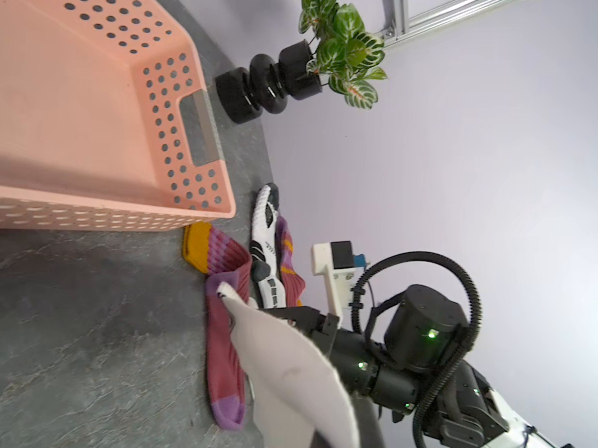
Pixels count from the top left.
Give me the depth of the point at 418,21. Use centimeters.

79 centimeters.

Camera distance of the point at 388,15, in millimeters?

784 millimeters.

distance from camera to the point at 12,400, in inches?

9 inches.

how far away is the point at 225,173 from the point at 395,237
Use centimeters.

49 centimeters.

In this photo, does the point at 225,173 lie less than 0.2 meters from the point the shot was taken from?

No.

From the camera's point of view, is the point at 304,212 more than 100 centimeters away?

No.

